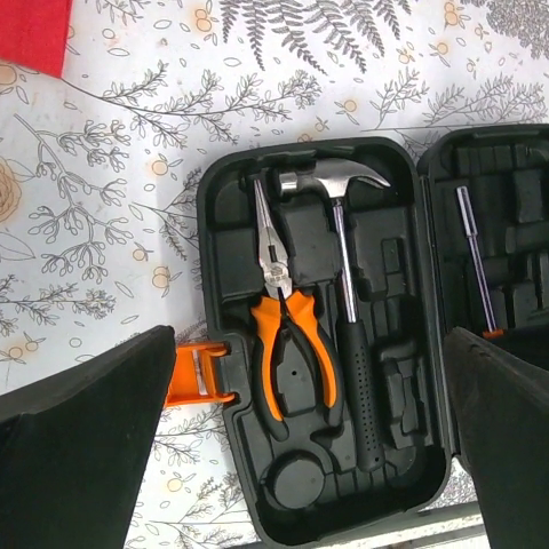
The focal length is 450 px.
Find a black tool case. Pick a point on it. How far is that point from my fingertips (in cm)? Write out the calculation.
Where the fingertips would meet: at (307, 336), depth ≈ 14.9 cm
Black tool case: at (527, 174), depth ≈ 32.5 cm
Ahead = object depth - fingertip depth = 32.5 - 14.9 = 17.6 cm
Right of the fingertips ≈ 15.8 cm
Down from the fingertips ≈ -9.7 cm
Straight-line distance = sqrt(ahead^2 + right^2 + down^2) = sqrt(17.6^2 + 15.8^2 + (-9.7)^2) = 25.6 cm
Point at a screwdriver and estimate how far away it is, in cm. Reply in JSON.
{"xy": [464, 199], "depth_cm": 32.0}
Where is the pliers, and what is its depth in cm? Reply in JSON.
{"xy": [286, 308], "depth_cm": 27.7}
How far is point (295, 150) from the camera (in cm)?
26.2
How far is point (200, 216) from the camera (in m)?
0.25
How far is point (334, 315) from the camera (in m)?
0.30
